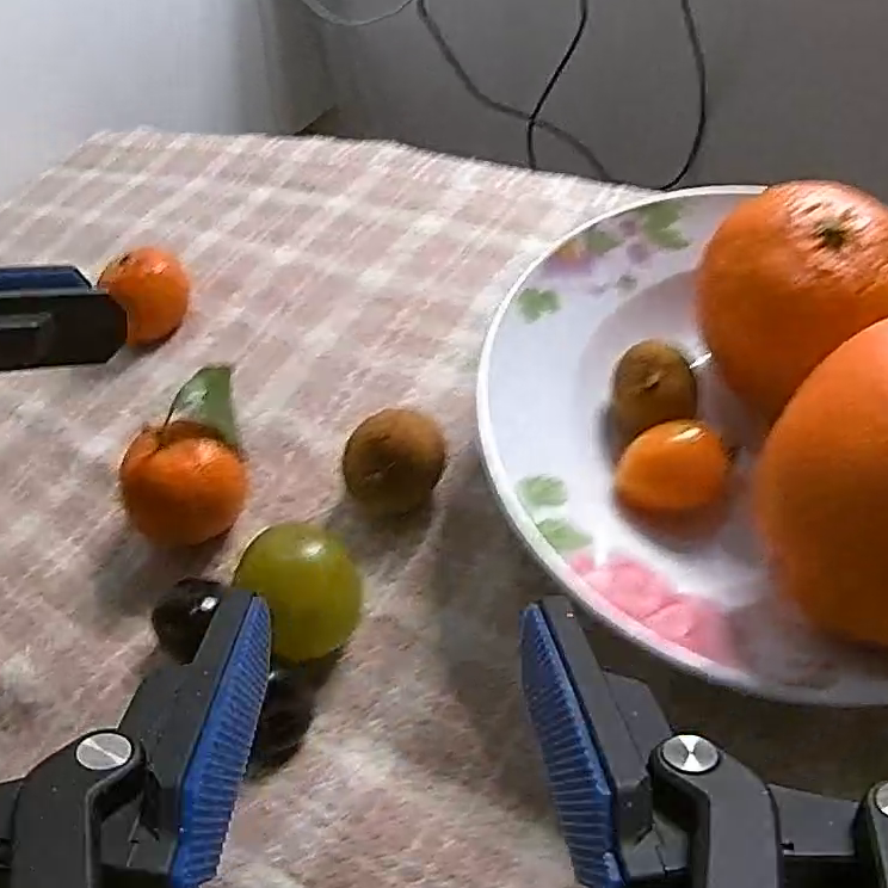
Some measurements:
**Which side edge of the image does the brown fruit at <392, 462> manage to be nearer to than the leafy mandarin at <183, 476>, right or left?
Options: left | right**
right

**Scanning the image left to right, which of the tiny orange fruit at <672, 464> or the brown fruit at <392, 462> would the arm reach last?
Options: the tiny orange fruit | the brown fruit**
the tiny orange fruit

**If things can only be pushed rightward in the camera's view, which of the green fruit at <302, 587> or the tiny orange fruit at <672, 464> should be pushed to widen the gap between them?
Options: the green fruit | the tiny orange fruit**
the tiny orange fruit

